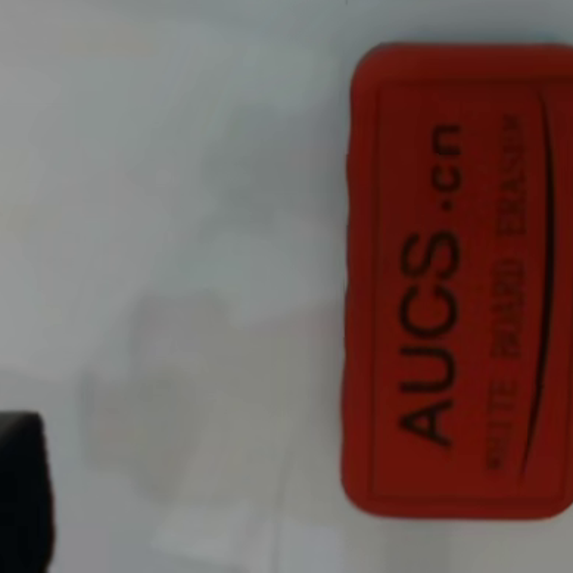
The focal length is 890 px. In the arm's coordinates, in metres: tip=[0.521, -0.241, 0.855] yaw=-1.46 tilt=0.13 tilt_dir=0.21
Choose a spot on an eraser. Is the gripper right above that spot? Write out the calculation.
Eraser: pixel (480, 152)
Spot straight below the gripper: (351, 252)
Error right in the image ≈ 0.028 m
Error up in the image ≈ 0.024 m
Image right, in the arm's axes = (cos(yaw), sin(yaw)) = (cos(-1.46), sin(-1.46)) = (0.111, -0.994)
Image up, in the arm's axes = (-sin(yaw), cos(yaw)) = (0.994, 0.111)
Move = error right * image right + error up * image up = 0.028 * (0.111, -0.994) + 0.024 * (0.994, 0.111) = (0.027, -0.025) m
New position = tip + move = (0.521, -0.241) + (0.027, -0.025) = (0.548, -0.266) m
Length of the move = sqrt(0.027^2 + (-0.025)^2) = 0.037 m
Lined up (within 0.02 m)? 0.037 >= 0.02, so no
